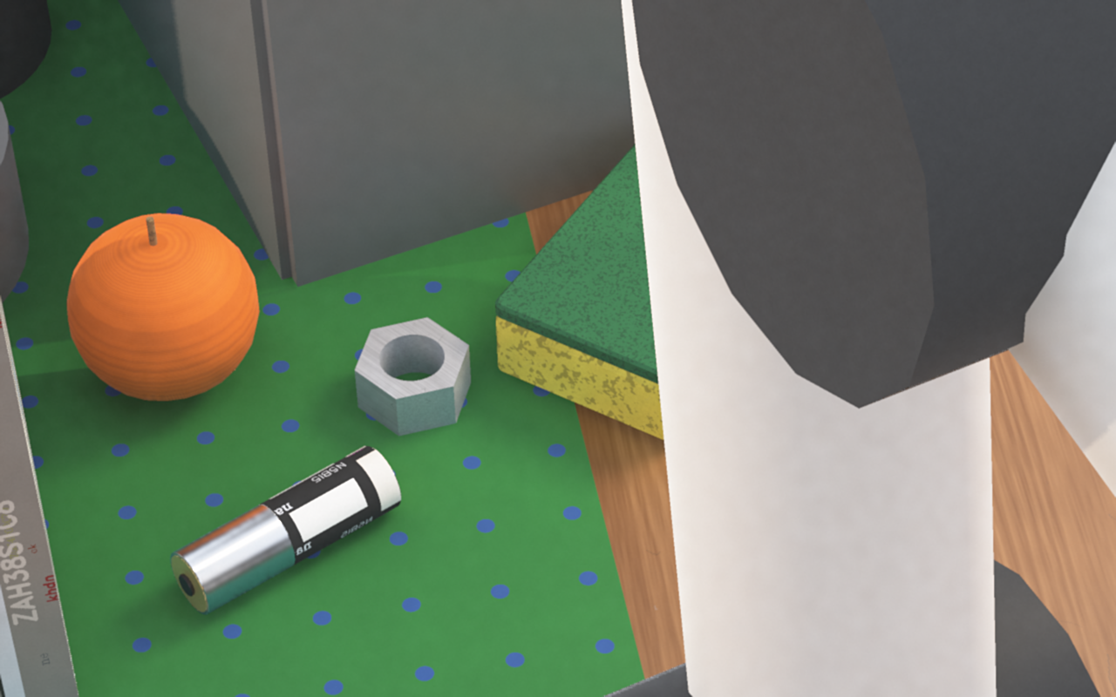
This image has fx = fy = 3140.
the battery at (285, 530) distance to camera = 93.2 cm.
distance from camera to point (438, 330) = 99.3 cm.
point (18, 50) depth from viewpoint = 109.9 cm.
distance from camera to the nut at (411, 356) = 99.9 cm.
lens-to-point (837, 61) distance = 44.9 cm.
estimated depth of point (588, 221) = 100.7 cm.
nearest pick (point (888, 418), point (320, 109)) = Point (888, 418).
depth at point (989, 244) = 44.7 cm.
